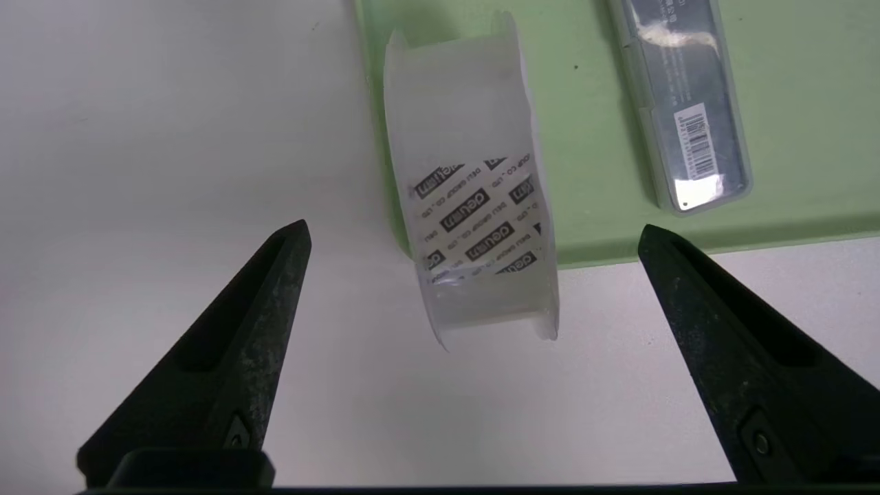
Ignoring the half of the frame that the part of the grey case at [688, 117] is missing from, which half remains to look at, right or left?
right

A card covers exactly one half of the image, right or left. Which half must it be if the part of the grey case at [688, 117] is hidden?
right

